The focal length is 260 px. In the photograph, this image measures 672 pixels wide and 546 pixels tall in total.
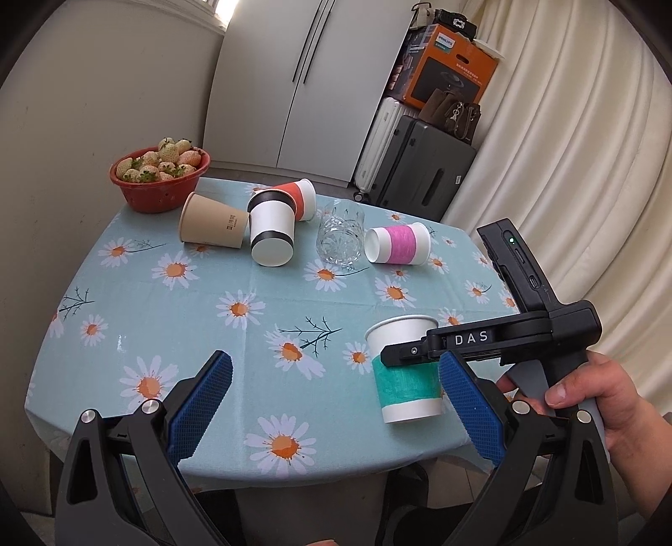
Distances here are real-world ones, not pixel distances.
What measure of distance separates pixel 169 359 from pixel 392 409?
8.24 inches

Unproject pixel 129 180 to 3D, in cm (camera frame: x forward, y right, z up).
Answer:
(26.8, -30.7, 14.8)

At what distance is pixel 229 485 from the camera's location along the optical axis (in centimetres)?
16.0

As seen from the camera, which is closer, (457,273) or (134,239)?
(134,239)

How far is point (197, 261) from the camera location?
0.302 meters

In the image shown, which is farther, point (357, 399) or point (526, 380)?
point (357, 399)

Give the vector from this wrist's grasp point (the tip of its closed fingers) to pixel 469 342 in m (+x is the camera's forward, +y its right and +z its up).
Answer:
(0.014, 0.082, -0.004)

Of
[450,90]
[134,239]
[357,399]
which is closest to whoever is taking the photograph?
[357,399]

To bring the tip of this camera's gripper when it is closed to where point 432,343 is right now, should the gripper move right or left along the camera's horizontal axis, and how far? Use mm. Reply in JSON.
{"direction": "right", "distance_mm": 60}

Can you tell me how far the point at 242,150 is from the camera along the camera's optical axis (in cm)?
139.7

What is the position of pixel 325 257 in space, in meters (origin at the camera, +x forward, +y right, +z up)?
(0.375, -0.018, 0.034)

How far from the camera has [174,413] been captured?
63 mm

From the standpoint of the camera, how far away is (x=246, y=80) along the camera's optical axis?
1.078 m

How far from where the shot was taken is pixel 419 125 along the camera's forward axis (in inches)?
40.26

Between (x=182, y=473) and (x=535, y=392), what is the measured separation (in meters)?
0.282

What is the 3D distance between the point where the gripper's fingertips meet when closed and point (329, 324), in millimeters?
170

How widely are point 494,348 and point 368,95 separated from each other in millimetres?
1612

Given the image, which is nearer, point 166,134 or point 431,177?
point 166,134

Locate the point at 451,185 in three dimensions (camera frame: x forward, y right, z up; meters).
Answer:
(1.208, 0.597, 0.500)

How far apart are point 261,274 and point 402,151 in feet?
3.731

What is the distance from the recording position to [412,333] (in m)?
0.218

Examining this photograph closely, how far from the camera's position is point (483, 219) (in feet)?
3.581

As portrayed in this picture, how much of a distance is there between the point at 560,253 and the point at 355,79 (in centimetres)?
137.9

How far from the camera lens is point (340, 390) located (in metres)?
0.242

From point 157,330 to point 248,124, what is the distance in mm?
1491

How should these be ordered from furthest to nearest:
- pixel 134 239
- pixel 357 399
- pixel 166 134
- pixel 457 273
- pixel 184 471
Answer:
pixel 166 134
pixel 457 273
pixel 134 239
pixel 357 399
pixel 184 471

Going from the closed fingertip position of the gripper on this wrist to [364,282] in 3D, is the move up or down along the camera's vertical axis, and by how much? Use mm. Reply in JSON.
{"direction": "up", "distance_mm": 33}
